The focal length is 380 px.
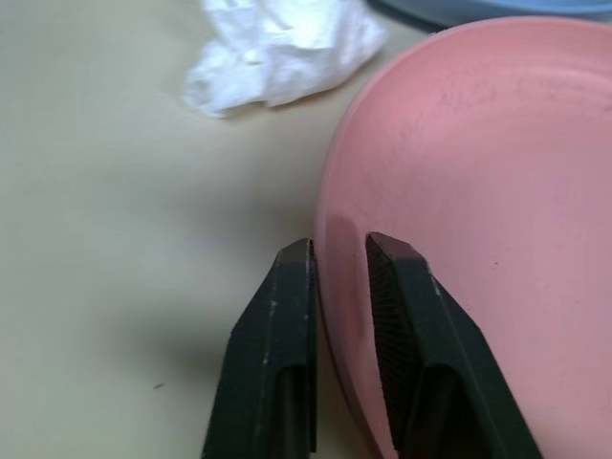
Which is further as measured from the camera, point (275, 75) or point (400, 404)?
point (275, 75)

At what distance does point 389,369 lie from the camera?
0.237ft

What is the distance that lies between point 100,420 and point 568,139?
0.182m

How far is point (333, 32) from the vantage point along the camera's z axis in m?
0.121

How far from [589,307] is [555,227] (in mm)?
28

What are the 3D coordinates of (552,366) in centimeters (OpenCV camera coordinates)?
(7.3, 4.1, 11.0)

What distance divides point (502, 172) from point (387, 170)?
1.79 inches

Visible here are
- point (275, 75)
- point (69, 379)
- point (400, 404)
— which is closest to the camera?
point (400, 404)

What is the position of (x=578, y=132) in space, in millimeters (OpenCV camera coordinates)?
(108, -37, 147)

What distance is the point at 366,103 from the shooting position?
0.124 metres

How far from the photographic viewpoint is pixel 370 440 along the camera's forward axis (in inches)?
3.02

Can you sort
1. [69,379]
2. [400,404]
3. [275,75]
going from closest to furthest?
1. [400,404]
2. [69,379]
3. [275,75]

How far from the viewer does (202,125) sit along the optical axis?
0.456ft

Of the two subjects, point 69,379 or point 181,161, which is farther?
point 181,161

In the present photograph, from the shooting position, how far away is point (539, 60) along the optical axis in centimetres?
14.6

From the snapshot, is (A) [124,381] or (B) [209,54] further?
(B) [209,54]

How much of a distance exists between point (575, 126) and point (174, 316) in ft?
0.533

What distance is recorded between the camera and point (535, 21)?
13.8 centimetres

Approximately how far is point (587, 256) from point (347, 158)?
86 millimetres

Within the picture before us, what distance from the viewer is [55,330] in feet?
0.334

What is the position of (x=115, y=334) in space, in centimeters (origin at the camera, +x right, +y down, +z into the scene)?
(-5.1, 2.9, 10.3)

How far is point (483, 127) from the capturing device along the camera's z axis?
0.471ft

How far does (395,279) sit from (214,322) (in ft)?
0.184
